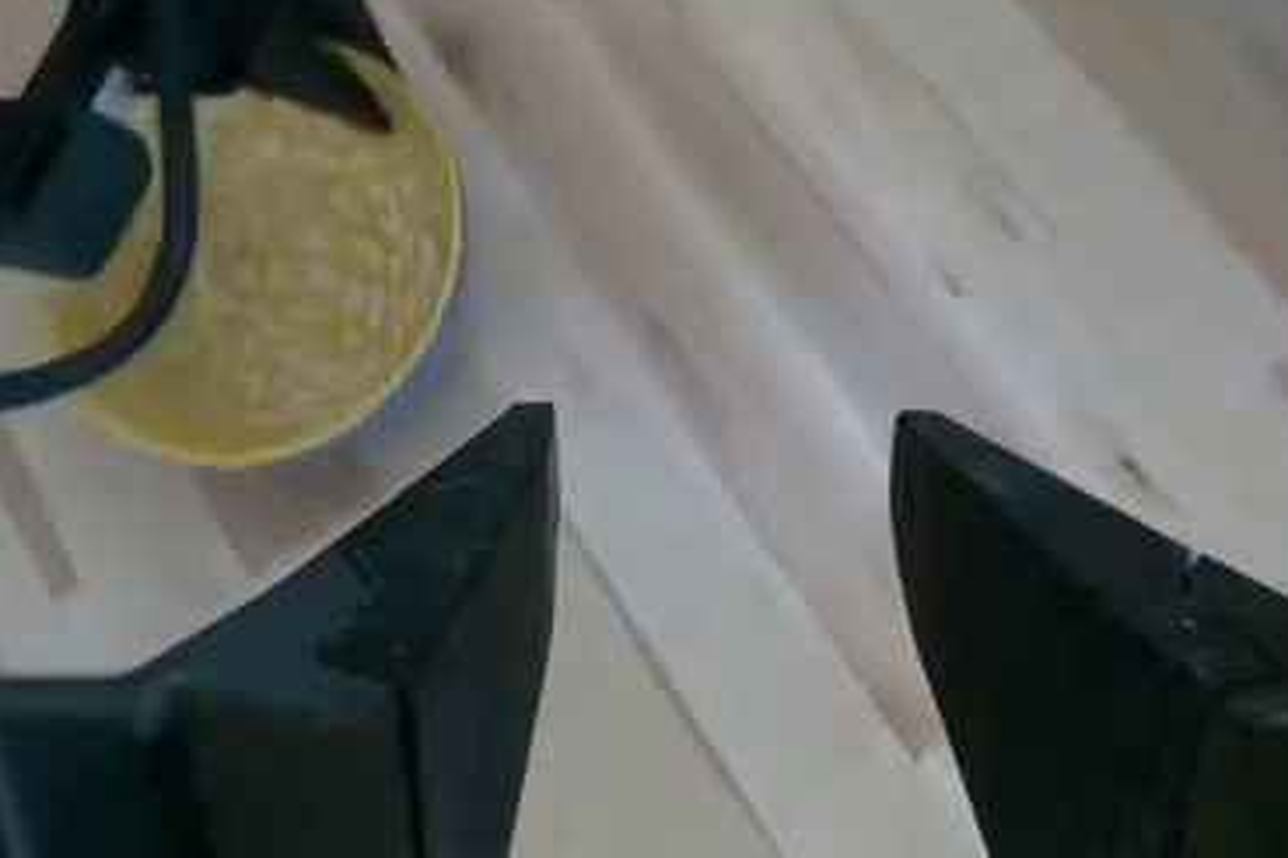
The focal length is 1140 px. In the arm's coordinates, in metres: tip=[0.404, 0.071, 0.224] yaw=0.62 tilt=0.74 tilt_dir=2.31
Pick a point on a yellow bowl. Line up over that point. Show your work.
Yellow bowl: at (278, 292)
Where the gripper would land: (744, 628)
Error right in the picture ≈ -0.140 m
Error up in the picture ≈ 0.098 m
Picture right, in the arm's axes = (cos(yaw), sin(yaw)) = (cos(0.62), sin(0.62)) = (0.814, 0.581)
Picture up, in the arm's axes = (-sin(yaw), cos(yaw)) = (-0.581, 0.814)
Move = error right * picture right + error up * picture up = -0.140 * (0.814, 0.581) + 0.098 * (-0.581, 0.814) = (-0.171, -0.002) m
Target = tip + move = (0.404, 0.071) + (-0.171, -0.002) = (0.233, 0.069) m
Length of the move = sqrt((-0.171)^2 + (-0.002)^2) = 0.171 m
Lined up already (within 0.02 m)? 0.171 >= 0.02, so no
